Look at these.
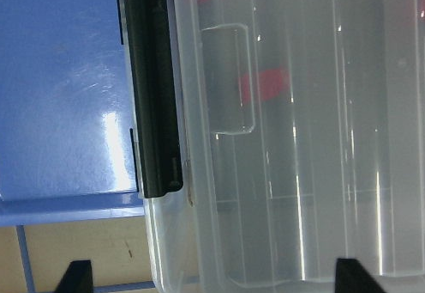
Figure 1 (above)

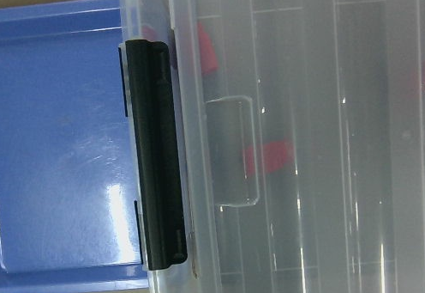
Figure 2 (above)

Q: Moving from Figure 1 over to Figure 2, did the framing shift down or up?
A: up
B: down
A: A
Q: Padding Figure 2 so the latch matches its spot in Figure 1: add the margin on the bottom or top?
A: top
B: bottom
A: B
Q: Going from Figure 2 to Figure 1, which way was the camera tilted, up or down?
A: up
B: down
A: B
